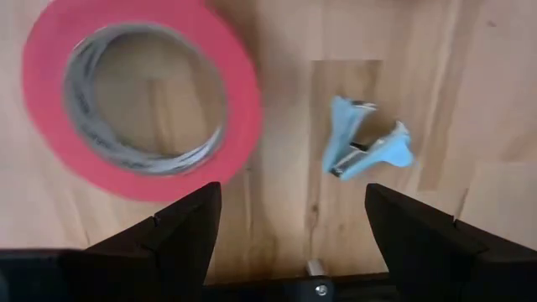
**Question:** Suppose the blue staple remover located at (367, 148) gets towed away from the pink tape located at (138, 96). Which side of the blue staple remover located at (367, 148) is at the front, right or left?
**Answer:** Right.

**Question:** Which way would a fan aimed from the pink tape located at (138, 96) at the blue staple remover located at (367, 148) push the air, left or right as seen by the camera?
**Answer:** Right.

